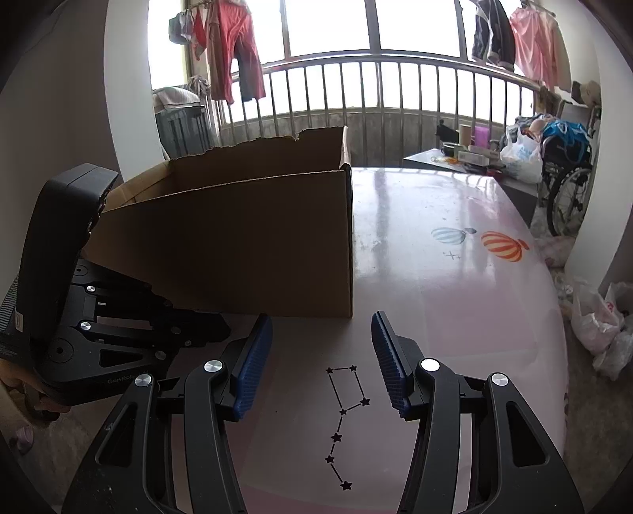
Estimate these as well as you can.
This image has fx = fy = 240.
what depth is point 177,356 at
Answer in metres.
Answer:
0.159 metres
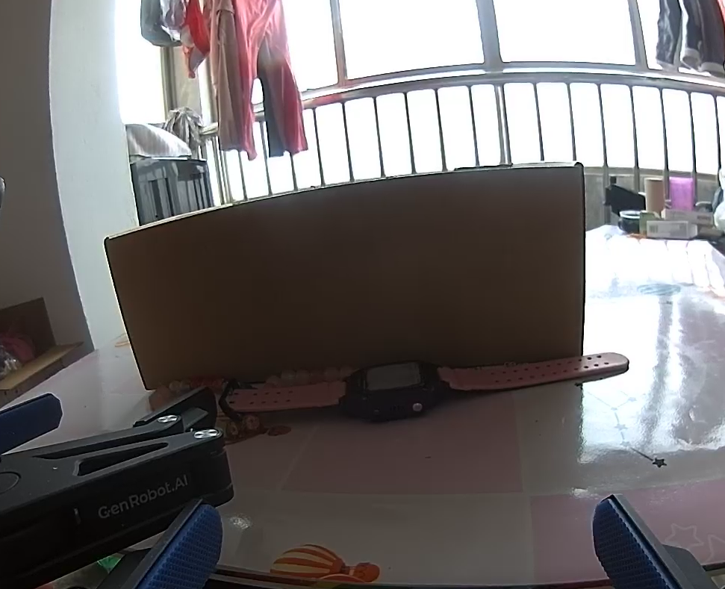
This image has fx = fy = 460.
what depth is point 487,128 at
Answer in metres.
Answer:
1.935 metres
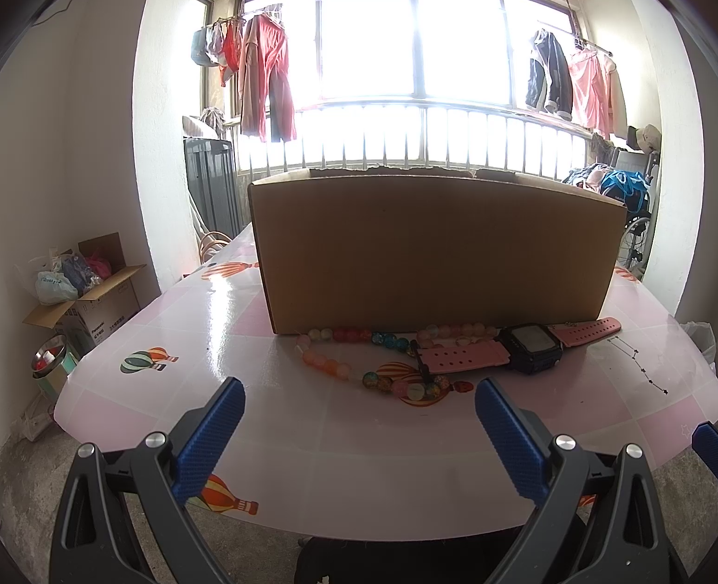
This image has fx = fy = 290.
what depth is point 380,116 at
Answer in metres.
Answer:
1.808 metres
